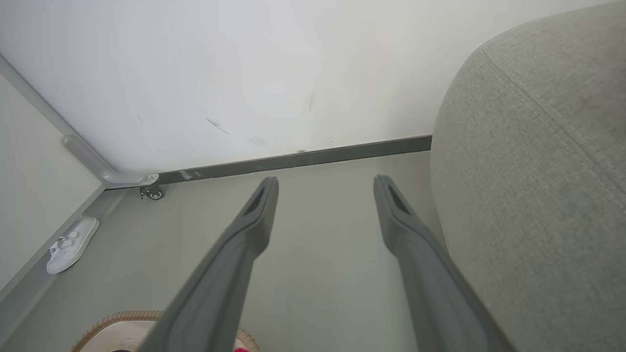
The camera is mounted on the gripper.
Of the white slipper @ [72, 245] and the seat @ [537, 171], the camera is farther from the white slipper.
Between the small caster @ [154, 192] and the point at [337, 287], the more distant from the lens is the small caster @ [154, 192].
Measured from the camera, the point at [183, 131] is 64 cm away.
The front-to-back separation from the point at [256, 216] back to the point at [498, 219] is 9 cm.
